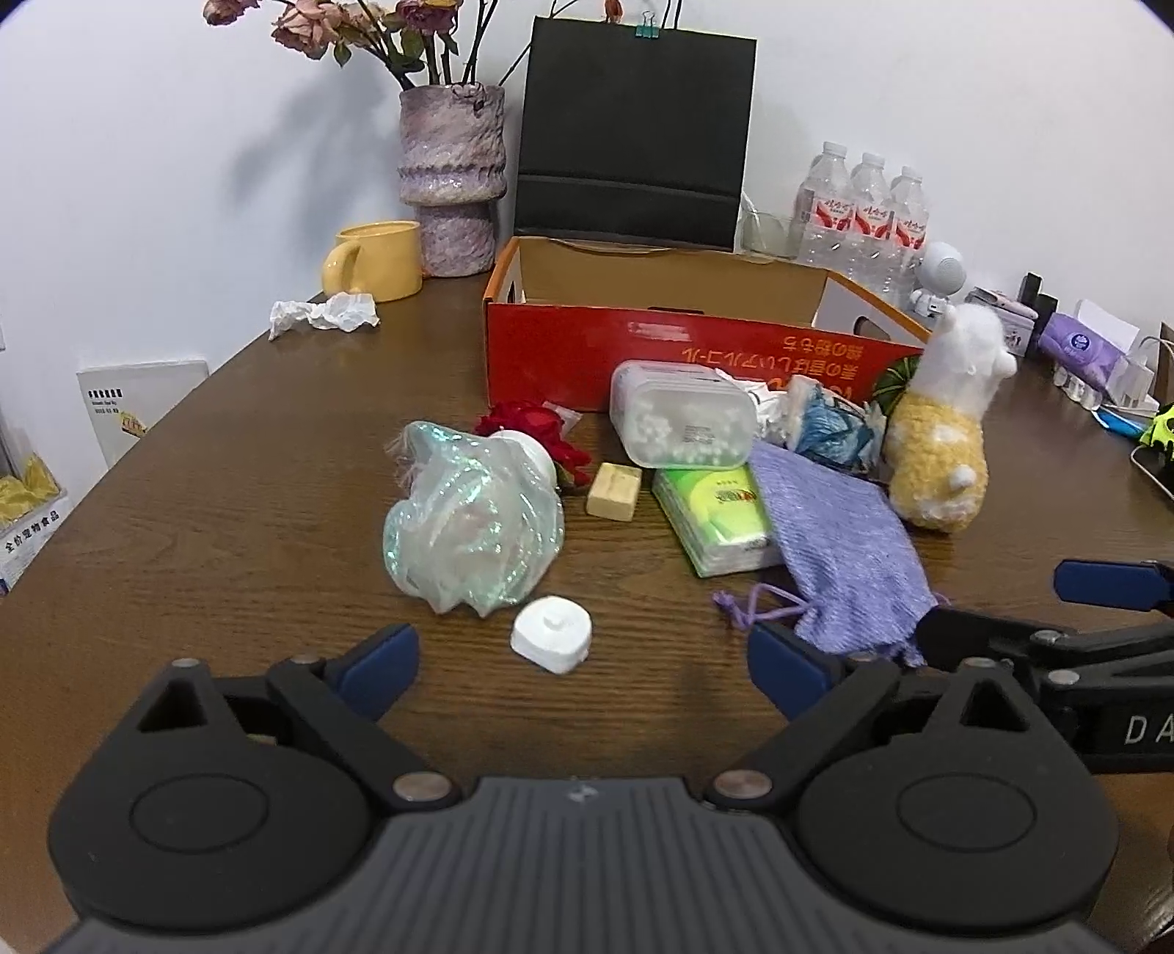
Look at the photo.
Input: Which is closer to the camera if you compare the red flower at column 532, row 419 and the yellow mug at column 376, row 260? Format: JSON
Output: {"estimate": "red flower"}
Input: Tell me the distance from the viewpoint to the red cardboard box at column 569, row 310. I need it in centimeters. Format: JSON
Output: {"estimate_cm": 30.4}
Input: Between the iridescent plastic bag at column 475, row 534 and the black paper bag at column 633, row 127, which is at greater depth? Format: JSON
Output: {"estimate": "black paper bag"}
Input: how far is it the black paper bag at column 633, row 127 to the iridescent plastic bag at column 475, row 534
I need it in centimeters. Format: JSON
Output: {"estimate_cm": 54.6}
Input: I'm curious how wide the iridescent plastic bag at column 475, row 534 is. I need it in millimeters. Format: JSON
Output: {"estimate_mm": 67}
